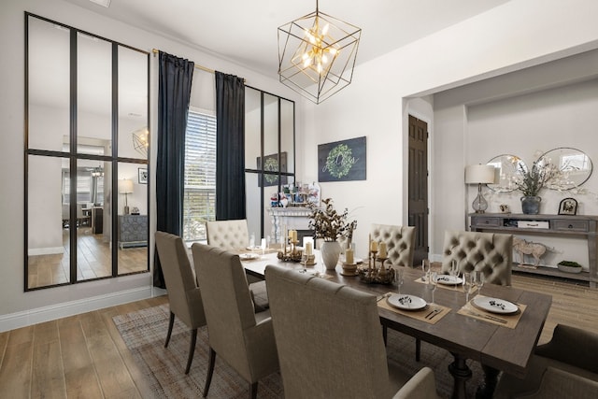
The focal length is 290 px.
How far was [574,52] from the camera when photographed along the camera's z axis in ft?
9.21

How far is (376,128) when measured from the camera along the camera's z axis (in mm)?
4344

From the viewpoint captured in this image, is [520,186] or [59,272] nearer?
[59,272]

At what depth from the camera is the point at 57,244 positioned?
3.01m

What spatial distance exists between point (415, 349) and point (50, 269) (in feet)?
11.8

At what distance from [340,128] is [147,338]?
392 centimetres

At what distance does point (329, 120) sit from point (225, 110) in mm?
1795

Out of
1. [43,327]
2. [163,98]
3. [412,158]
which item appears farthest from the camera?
[412,158]

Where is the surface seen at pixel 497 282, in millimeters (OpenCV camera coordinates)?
(1426, 597, 2068)

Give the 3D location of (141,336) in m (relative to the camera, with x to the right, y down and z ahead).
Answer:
(-1.41, 1.23, 2.57)

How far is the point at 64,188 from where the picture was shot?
9.97 ft

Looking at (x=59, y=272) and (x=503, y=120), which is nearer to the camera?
(x=59, y=272)

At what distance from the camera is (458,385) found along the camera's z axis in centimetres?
128

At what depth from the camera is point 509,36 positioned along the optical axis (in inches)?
121

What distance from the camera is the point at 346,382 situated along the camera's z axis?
0.95 metres

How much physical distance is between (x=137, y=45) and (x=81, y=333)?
10.6 ft

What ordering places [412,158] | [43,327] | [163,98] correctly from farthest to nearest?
[412,158], [163,98], [43,327]

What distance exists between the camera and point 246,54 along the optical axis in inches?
165

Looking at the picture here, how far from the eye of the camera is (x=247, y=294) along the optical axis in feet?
4.84

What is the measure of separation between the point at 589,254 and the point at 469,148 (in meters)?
2.34

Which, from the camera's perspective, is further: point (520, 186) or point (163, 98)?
point (520, 186)

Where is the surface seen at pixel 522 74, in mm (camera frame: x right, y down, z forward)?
(3454, -1933, 4445)

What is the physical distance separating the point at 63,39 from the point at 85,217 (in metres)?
1.88
